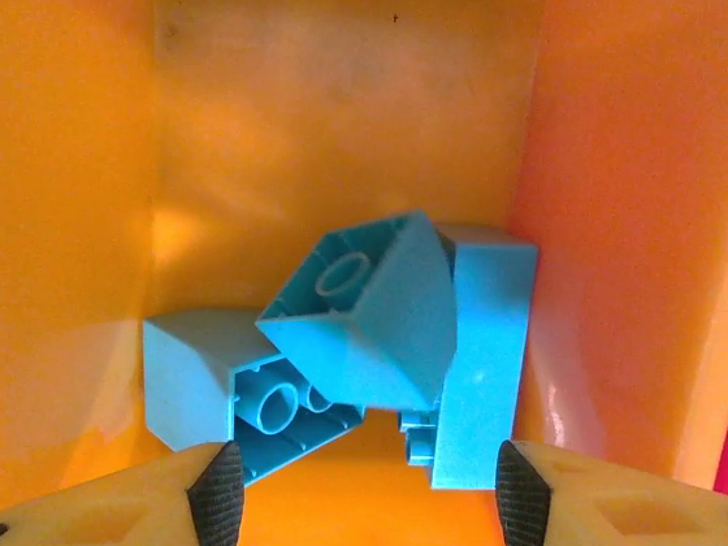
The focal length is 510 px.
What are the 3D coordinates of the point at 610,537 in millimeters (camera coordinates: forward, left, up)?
(58, -29, -31)

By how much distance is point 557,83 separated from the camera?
123mm

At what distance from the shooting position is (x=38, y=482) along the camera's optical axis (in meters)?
0.094

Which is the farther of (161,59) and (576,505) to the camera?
(161,59)

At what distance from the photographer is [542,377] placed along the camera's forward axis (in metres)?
0.115

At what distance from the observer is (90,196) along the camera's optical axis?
0.103 metres

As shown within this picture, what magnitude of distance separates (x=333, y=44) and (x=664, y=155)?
0.266ft

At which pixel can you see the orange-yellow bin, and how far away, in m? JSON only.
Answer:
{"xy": [59, 164], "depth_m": 0.092}

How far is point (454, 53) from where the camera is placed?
13.0 cm

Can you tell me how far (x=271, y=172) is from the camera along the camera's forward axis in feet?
0.438

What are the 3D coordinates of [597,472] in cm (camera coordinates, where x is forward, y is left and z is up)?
(7.5, -3.5, -3.0)

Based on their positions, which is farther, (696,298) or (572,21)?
(572,21)

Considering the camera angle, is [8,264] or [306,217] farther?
[306,217]

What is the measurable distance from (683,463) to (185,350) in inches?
4.01

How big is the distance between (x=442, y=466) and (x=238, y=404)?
0.172 ft

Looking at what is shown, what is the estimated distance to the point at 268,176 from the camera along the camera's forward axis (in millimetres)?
134

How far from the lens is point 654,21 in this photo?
0.091 meters

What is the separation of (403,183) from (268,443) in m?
0.076
